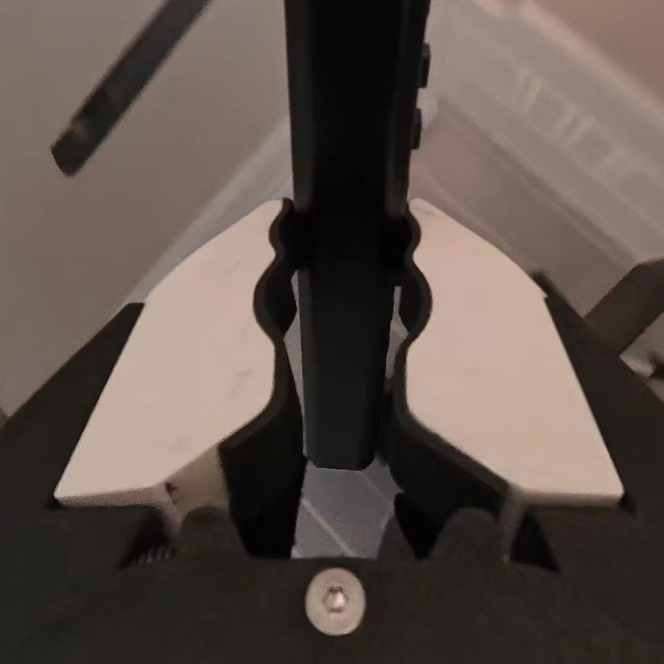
I need the actual distance from the spot at [159, 82] to the long black USB hub near [358, 53], not the on-screen one. [m] Roughly is fine.
0.26 m
The long black USB hub near [358, 53] closer than 0.2 m to the lens? True or false?
True
Let me know the depth of the spot at [114, 201]. [m] Roughly is fine.
0.31 m
What's the range from the camera to the spot at [109, 216]? [m] Roughly is fine.
0.31 m
Can you see whether the spot at [59, 108] or the spot at [393, 214] is farther from the camera?
The spot at [59, 108]
